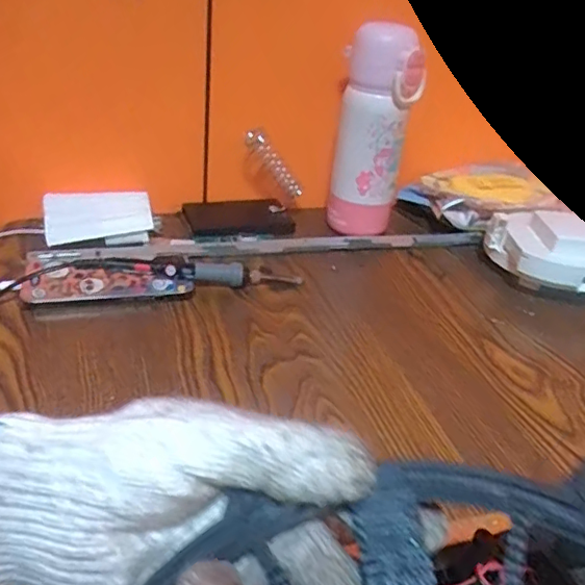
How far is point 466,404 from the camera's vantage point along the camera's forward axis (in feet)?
1.431

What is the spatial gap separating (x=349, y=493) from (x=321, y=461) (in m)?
0.014

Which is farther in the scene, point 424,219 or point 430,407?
point 424,219

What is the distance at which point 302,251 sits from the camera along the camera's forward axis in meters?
0.592

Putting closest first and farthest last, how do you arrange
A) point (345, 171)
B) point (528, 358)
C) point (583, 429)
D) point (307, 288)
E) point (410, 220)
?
point (583, 429)
point (528, 358)
point (307, 288)
point (345, 171)
point (410, 220)

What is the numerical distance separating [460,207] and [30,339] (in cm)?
44.8

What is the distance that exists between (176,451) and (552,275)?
17.58 inches

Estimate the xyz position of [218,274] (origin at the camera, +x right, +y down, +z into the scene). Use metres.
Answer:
(-0.066, -0.016, 0.519)

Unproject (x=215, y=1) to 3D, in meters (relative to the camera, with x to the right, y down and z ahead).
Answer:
(-0.069, -0.261, 0.523)

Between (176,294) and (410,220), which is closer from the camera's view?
(176,294)

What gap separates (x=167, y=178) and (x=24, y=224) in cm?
19.3

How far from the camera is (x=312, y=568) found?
20.0cm

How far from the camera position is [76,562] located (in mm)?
196

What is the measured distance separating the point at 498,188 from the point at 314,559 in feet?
1.863

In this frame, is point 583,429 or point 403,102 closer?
point 583,429

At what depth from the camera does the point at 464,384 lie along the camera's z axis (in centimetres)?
45.2

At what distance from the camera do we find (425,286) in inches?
22.22

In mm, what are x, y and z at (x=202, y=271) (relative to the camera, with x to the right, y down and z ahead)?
(-79, -19, 515)

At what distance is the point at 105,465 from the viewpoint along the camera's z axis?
19.5 cm

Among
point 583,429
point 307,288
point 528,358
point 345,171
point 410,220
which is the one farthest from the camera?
point 410,220

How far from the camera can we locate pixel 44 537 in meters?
0.197

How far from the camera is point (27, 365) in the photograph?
1.489 ft

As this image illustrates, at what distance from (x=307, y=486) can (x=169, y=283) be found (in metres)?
0.338
